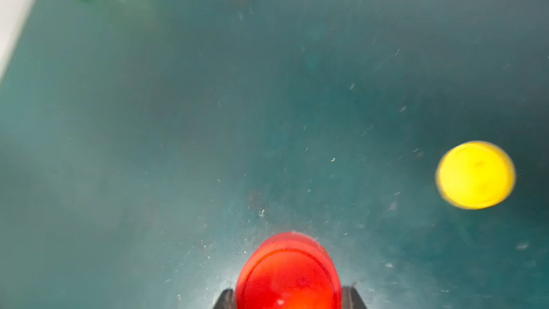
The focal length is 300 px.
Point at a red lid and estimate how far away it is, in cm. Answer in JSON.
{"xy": [287, 291], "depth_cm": 8.5}
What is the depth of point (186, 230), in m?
0.279
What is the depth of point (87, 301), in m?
0.312
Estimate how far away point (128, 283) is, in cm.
29.5
